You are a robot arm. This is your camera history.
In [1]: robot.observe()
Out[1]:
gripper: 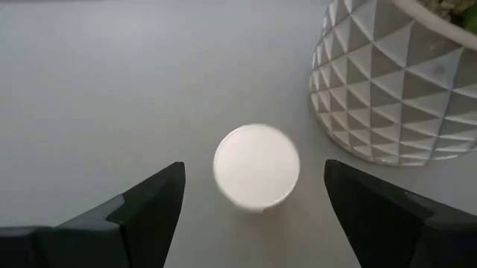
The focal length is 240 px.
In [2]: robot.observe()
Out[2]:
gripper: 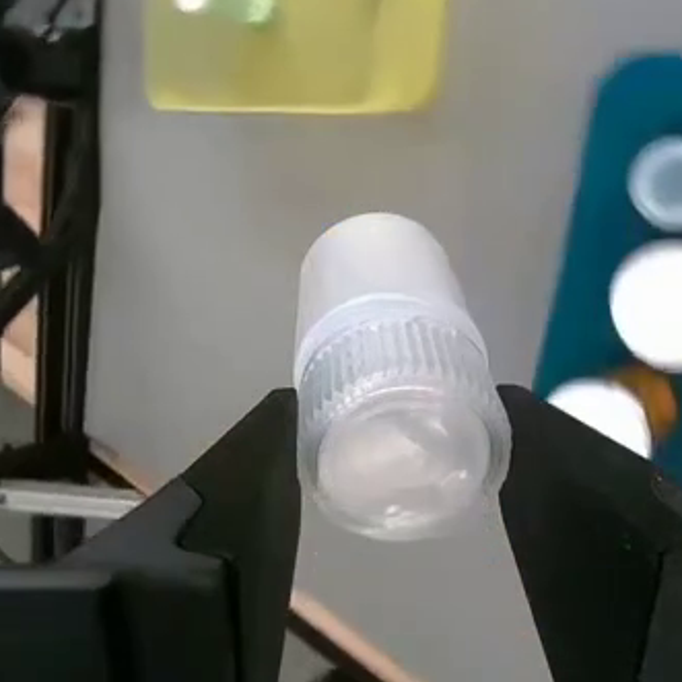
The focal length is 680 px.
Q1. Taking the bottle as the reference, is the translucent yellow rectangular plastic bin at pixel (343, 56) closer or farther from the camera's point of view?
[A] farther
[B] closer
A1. [A]

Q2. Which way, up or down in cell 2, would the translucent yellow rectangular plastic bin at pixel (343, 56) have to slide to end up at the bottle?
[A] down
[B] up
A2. [A]

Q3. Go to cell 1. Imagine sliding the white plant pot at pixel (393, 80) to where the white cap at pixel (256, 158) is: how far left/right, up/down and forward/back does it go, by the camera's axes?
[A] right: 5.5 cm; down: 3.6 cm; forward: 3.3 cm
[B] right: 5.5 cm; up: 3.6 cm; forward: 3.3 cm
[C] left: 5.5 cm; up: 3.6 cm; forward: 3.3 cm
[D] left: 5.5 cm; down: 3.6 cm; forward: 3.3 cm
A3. [D]

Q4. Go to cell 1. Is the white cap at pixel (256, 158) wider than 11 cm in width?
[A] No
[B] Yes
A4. [A]

